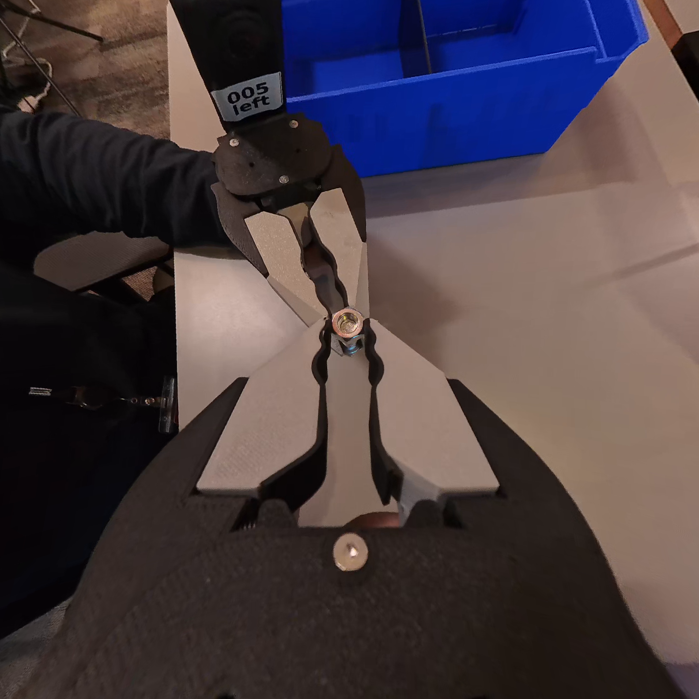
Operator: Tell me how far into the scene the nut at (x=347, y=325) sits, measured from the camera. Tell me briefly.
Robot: The nut at (x=347, y=325) sits 0.154 metres from the camera.
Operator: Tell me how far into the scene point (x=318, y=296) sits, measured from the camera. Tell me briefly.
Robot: Point (x=318, y=296) sits 0.175 metres from the camera.
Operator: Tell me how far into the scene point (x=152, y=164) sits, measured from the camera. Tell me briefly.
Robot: Point (x=152, y=164) sits 0.270 metres from the camera.
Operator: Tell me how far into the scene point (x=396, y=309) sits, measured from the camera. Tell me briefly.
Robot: Point (x=396, y=309) sits 0.292 metres from the camera.
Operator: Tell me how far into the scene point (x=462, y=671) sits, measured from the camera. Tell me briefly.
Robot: Point (x=462, y=671) sits 0.038 metres from the camera.
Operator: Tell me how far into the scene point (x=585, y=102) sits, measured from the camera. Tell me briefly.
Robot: Point (x=585, y=102) sits 0.254 metres from the camera.
